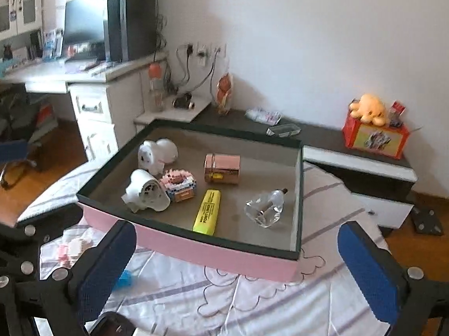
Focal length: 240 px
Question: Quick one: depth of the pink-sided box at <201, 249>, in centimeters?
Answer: 24.1 centimeters

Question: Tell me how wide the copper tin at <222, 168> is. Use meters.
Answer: 0.051 meters

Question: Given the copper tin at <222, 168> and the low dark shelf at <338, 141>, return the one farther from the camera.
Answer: The low dark shelf

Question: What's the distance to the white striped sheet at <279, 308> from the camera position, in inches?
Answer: 8.4 inches

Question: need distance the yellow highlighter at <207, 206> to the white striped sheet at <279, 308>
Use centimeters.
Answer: 16.3 centimeters

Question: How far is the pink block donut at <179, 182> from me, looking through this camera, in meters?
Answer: 0.344 meters

